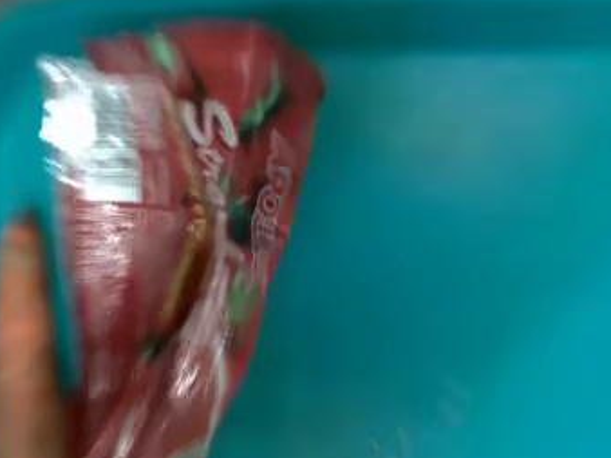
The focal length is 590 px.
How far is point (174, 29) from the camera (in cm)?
12.4
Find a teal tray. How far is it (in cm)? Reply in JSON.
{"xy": [545, 335], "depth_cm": 15.5}
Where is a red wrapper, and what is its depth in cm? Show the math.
Location: (196, 96)
Opposite edges: (173, 27), (218, 424)
Apparent size = sqrt((218 - 173)**2 + (424 - 27)**2) = 400 px
Actual size ~ 9.2 cm
Depth = focal length * actual size / apparent size = 590 * 9.2 / 400 = 13.6 cm
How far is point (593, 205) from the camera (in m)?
0.146
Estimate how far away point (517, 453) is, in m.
0.163
